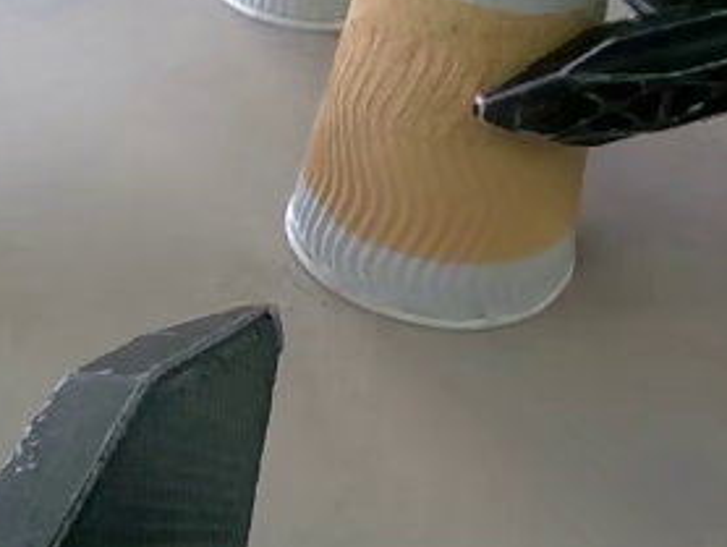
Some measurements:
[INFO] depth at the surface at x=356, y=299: 253 millimetres.
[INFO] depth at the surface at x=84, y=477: 68 millimetres.
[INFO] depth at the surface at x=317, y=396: 228 millimetres.
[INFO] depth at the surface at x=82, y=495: 67 millimetres.
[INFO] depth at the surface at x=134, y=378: 78 millimetres.
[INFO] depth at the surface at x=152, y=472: 75 millimetres.
